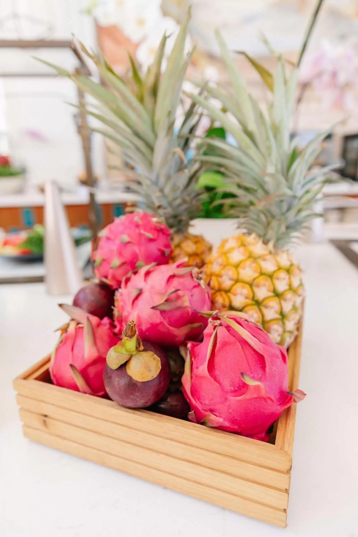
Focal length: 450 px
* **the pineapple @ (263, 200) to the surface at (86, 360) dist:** 27 centimetres
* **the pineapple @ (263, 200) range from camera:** 53 centimetres
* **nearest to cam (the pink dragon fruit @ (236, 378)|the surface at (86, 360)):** the pink dragon fruit @ (236, 378)
